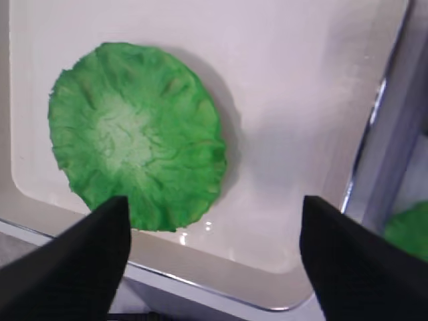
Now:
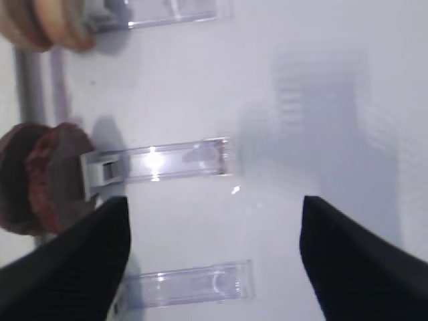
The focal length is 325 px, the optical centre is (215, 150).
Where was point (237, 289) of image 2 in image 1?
out of view
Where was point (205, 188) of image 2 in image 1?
out of view
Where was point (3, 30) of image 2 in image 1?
out of view
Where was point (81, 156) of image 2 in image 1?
out of view
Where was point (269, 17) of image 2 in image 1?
out of view
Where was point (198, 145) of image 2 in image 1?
out of view
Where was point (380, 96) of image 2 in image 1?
out of view
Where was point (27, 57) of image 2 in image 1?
out of view
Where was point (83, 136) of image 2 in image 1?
out of view
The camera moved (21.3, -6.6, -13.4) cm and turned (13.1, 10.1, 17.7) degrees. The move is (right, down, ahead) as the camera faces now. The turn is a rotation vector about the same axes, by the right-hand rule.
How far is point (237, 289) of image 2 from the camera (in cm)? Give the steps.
In image 1: out of view, so can't triangulate
Depth by eye ≈ 33.0 cm
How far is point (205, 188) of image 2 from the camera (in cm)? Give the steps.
In image 1: out of view, so can't triangulate
Depth by eye ≈ 32.2 cm
